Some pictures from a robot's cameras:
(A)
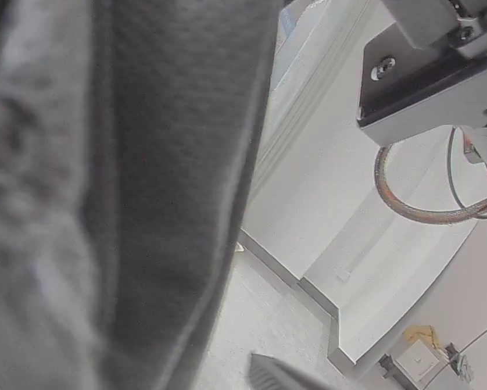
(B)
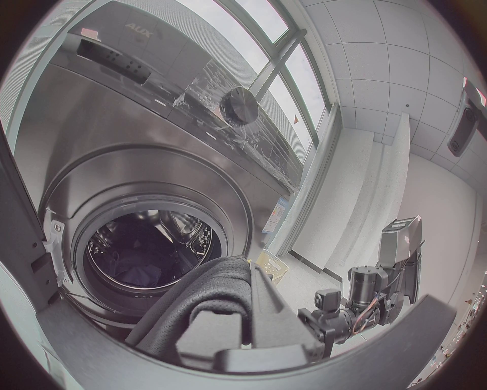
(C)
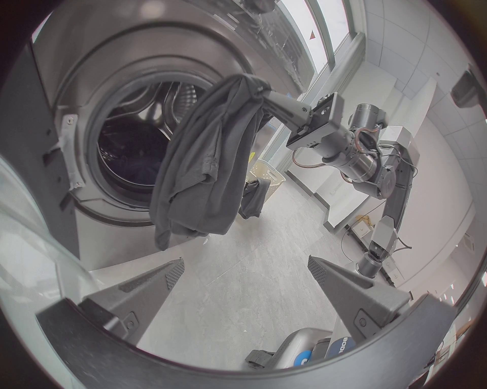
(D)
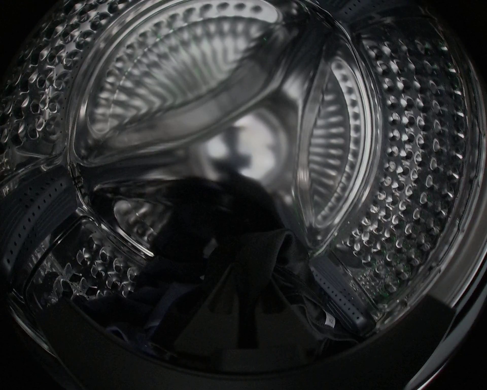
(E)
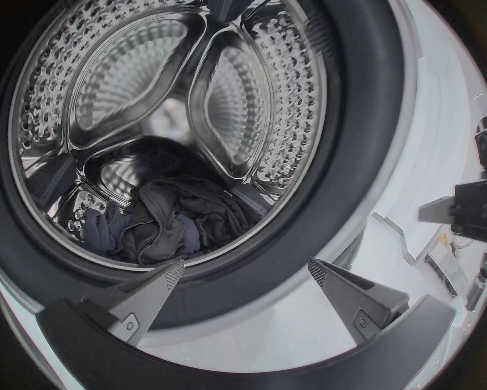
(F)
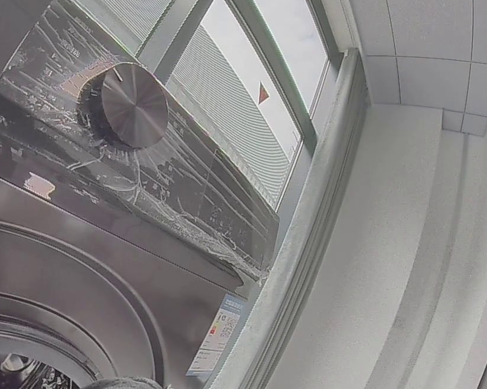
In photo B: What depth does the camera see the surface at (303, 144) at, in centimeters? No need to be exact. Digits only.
184
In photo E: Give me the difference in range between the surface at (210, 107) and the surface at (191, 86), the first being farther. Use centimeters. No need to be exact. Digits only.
4
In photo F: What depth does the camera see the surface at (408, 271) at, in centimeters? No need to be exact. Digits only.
223
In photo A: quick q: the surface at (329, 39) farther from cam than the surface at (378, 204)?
no
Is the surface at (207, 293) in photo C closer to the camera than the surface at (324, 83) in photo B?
yes
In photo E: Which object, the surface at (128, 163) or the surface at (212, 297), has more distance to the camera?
surface at (128, 163)
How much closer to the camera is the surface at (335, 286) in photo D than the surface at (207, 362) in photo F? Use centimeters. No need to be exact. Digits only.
20
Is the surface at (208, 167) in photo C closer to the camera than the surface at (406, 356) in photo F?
yes
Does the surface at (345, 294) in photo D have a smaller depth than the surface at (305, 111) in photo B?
yes
